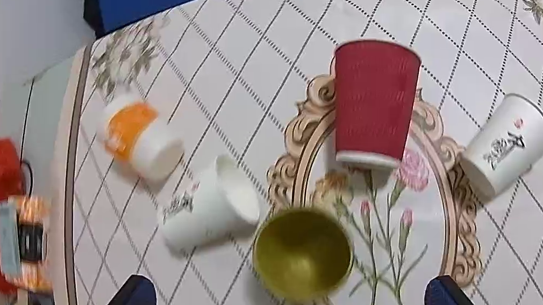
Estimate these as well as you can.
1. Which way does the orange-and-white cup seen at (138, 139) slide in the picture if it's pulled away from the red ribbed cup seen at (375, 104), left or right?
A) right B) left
B
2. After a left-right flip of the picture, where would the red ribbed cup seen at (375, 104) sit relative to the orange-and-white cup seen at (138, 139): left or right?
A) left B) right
A
